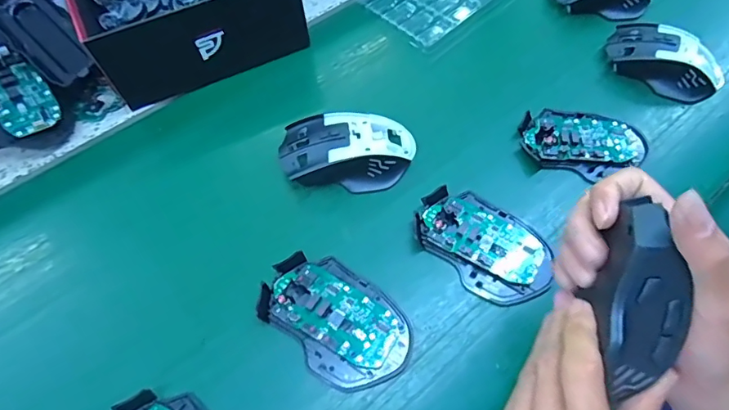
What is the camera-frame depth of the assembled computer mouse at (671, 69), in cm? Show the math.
Opposite edges: (613, 32), (720, 88)
Physical size across the view ≈ 12.2 cm
Size in the image = sqrt((720 - 613)^2 + (88 - 32)^2) = 121 px
Focal length ≈ 490 px
Distance = focal length * physical size / size in the image = 490 * 12.2 / 121 = 49.4 cm
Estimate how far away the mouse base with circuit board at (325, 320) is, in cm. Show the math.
Opposite edges: (276, 263), (390, 378)
Physical size across the view ≈ 11.9 cm
Size in the image = sqrt((390 - 276)^2 + (378 - 263)^2) = 162 px
Distance = focal length * physical size / size in the image = 490 * 11.9 / 162 = 36.0 cm
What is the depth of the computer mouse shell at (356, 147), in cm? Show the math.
Opposite edges: (279, 146), (413, 158)
Physical size across the view ≈ 11.8 cm
Size in the image = sqrt((413 - 279)^2 + (158 - 146)^2) = 135 px
Distance = focal length * physical size / size in the image = 490 * 11.8 / 135 = 42.8 cm
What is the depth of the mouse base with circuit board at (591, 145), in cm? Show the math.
Opposite edges: (517, 129), (643, 161)
Physical size across the view ≈ 11.9 cm
Size in the image = sqrt((643 - 517)^2 + (161 - 129)^2) = 130 px
Distance = focal length * physical size / size in the image = 490 * 11.9 / 130 = 44.9 cm
